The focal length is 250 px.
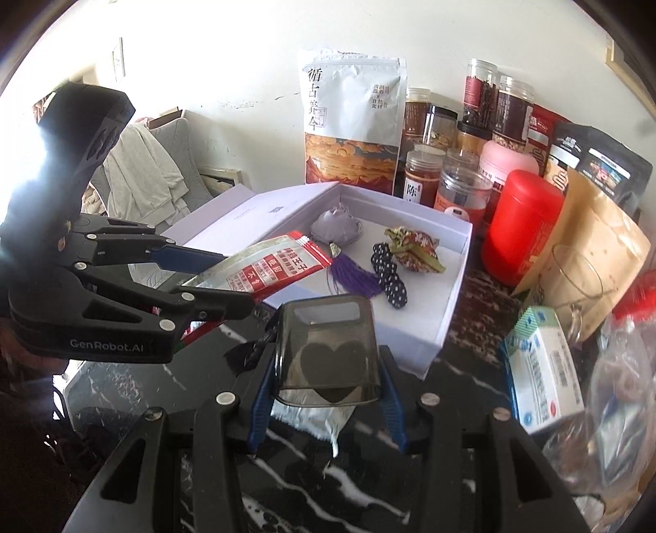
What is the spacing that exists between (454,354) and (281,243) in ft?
0.70

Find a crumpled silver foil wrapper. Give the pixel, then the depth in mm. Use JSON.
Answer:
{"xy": [323, 417], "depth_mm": 168}

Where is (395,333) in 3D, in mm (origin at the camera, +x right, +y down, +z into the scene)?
(59, 43, 205)

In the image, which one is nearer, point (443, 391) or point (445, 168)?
point (443, 391)

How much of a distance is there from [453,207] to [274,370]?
0.34m

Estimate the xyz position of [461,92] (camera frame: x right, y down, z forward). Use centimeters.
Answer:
(27.3, -38.5, 34.1)

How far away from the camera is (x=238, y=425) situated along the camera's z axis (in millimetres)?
66

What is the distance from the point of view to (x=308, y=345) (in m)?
0.10

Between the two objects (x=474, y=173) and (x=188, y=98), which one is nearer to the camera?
(x=474, y=173)

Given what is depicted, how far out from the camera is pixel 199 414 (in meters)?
0.06

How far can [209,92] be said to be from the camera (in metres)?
0.68

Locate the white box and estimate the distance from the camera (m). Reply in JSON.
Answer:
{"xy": [430, 327], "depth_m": 0.264}

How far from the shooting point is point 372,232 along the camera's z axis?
0.39 m

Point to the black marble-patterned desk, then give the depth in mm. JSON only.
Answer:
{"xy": [286, 471], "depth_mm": 171}

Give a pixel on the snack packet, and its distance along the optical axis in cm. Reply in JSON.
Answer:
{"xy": [262, 266], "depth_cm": 17.0}

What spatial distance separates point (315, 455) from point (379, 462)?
0.185ft

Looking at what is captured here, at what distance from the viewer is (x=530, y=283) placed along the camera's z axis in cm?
25.1

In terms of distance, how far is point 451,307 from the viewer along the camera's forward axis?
8.79 inches

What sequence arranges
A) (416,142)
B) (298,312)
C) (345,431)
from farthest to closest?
(416,142) > (345,431) > (298,312)

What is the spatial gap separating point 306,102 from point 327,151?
0.10 metres

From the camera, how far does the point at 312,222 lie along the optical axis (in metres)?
0.37
